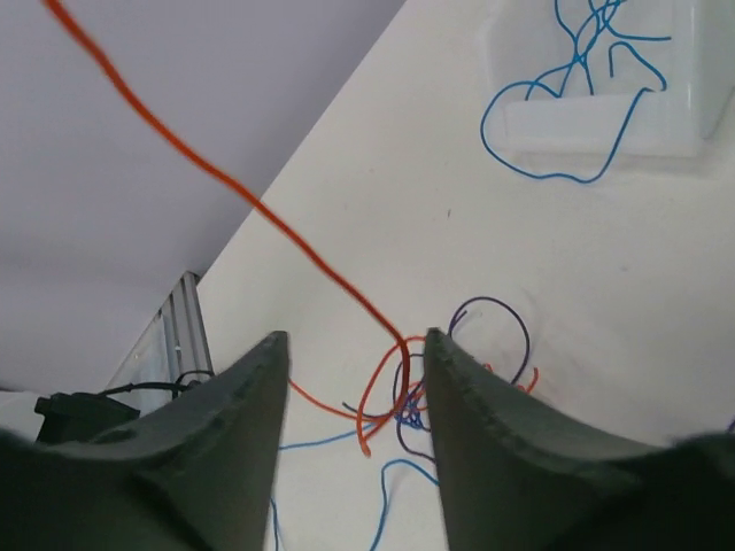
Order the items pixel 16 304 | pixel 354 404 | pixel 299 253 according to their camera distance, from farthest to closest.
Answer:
pixel 16 304 > pixel 299 253 > pixel 354 404

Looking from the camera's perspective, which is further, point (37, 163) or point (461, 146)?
point (37, 163)

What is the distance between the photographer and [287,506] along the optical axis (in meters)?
0.344

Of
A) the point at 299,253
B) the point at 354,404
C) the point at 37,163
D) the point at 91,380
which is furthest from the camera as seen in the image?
the point at 91,380

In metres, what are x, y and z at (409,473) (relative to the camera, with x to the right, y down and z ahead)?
(0.024, 0.115, 0.286)

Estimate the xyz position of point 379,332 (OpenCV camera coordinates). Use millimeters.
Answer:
(9, 41, 355)

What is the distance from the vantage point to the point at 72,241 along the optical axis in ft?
1.957

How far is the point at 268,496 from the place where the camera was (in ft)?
0.368

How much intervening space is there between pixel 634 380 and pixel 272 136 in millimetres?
512

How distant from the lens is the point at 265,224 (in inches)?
22.27

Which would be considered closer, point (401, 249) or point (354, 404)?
point (354, 404)

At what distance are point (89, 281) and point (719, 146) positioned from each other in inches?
26.24

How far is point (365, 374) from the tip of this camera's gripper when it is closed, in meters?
0.203

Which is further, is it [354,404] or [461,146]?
[461,146]

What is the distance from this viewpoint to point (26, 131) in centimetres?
51.7

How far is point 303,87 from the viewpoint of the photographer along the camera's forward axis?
0.604 meters

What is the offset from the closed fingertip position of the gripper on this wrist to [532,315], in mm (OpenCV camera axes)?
(93, 3, 124)

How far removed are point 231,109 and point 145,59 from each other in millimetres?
103

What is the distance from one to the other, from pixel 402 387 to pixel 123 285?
0.490 m

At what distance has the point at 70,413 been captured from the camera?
1.241 ft

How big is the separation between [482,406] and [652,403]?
0.166 metres

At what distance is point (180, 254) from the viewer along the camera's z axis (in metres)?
0.660

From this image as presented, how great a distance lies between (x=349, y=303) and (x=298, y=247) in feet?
0.397

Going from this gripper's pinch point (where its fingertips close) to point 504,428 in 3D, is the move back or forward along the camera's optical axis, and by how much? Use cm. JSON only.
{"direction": "back", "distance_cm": 7.4}

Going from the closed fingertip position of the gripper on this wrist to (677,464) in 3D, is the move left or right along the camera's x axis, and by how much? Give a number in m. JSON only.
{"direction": "right", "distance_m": 0.026}

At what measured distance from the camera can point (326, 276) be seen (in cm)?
43.3

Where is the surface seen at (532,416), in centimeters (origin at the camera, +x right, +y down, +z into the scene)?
(2.8, 2.4, 8.3)
